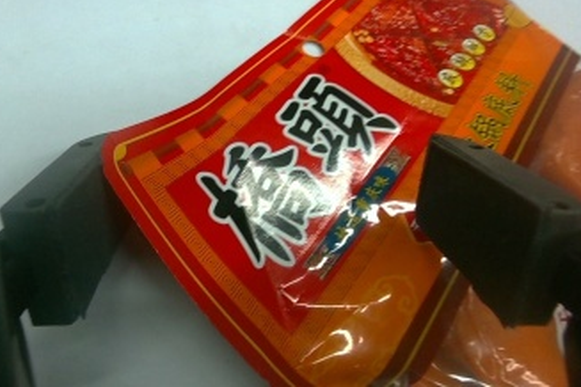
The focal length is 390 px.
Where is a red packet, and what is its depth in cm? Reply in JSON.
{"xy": [265, 178], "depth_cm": 10.7}
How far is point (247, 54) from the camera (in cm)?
12.9
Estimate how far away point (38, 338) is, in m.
0.087
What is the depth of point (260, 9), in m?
0.138
